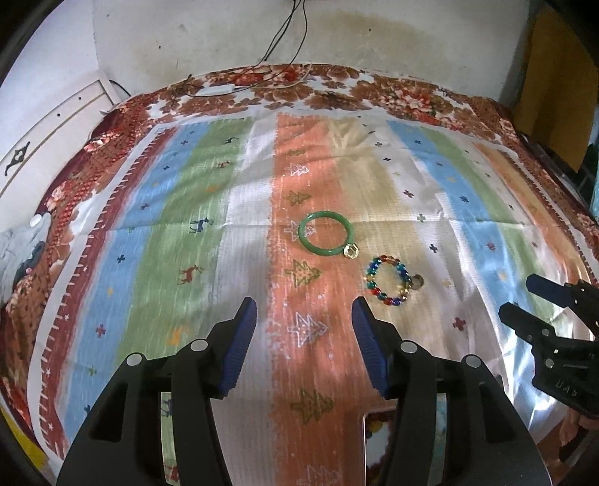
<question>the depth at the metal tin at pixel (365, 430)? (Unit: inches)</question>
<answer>6.5</answer>
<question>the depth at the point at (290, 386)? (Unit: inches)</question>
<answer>7.6</answer>
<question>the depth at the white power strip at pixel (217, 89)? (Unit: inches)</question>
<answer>26.3</answer>
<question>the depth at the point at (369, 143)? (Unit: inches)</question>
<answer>18.7</answer>
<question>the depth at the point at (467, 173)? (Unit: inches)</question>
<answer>17.5</answer>
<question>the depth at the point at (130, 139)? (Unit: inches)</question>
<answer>19.8</answer>
